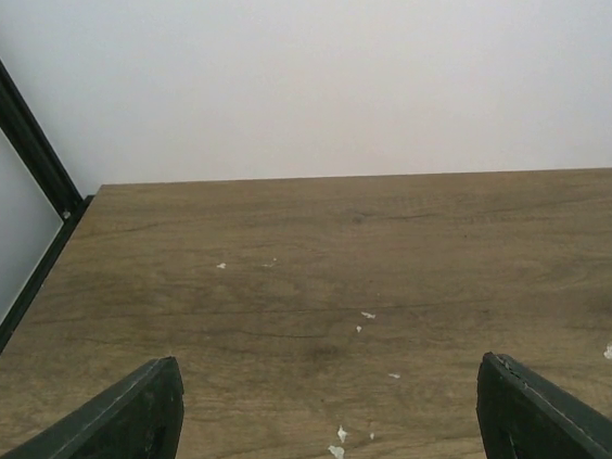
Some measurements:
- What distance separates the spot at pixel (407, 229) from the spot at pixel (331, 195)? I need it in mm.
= 118
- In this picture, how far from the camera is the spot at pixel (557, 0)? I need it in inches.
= 17.2
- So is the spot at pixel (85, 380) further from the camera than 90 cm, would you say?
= no
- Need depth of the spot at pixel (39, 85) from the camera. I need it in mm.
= 539
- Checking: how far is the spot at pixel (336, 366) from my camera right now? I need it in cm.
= 41.0
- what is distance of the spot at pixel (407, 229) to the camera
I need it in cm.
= 53.2
